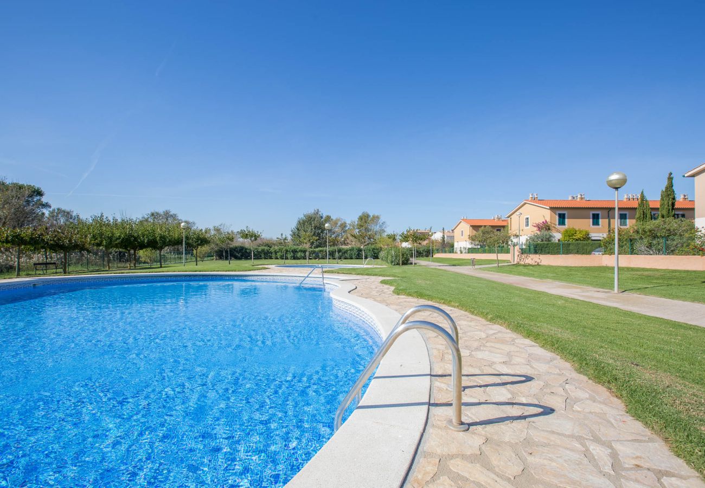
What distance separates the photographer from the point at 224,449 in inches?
128

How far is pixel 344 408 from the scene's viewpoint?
2.60 metres

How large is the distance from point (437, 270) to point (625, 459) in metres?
18.3

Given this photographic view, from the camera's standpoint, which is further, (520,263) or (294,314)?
(520,263)

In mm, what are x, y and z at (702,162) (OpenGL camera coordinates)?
(22918, 5352, -20578)

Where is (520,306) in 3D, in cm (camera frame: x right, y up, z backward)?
(399, -148, -746)

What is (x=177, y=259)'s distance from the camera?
3300 centimetres

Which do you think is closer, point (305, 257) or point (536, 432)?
point (536, 432)

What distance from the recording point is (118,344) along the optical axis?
6781 millimetres

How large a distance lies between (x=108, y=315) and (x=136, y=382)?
6442mm

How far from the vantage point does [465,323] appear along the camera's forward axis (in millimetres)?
6000

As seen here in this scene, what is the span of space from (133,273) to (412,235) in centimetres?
2310

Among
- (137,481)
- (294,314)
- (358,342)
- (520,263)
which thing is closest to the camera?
(137,481)

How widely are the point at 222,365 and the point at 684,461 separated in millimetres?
5704

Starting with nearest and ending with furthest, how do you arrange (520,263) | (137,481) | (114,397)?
(137,481)
(114,397)
(520,263)

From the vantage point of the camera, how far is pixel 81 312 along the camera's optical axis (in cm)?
1016

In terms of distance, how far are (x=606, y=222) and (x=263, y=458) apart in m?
45.9

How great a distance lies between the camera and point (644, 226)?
21109mm

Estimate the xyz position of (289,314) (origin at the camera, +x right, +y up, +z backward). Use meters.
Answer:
(-1.92, -2.15, -9.55)

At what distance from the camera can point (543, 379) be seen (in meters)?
3.45

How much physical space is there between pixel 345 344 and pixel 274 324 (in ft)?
8.32

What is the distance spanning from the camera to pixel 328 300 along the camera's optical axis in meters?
11.7

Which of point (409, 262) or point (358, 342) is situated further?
point (409, 262)
